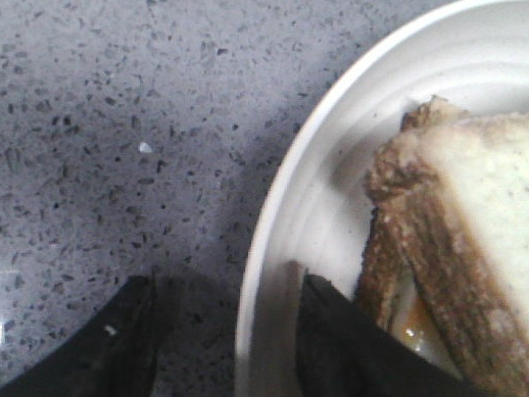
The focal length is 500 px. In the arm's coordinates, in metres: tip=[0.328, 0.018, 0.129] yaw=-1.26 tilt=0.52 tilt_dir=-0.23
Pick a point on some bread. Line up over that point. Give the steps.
Bread: pixel (459, 185)
Where the gripper would land: (222, 338)
Error right in the picture ≈ 0.040 m
Error up in the picture ≈ 0.036 m
Picture right, in the arm's axes = (cos(yaw), sin(yaw)) = (cos(-1.26), sin(-1.26)) = (0.306, -0.952)
Picture up, in the arm's axes = (-sin(yaw), cos(yaw)) = (0.952, 0.306)
Move = error right × picture right + error up × picture up = 0.040 × (0.306, -0.952) + 0.036 × (0.952, 0.306) = (0.047, -0.027) m
Target = tip + move = (0.328, 0.018) + (0.047, -0.027) = (0.375, -0.009) m
Length of the move = √(0.047² + (-0.027)²) = 0.054 m
Lined up before moving (within 0.02 m)? 0.054 ≥ 0.02, so no
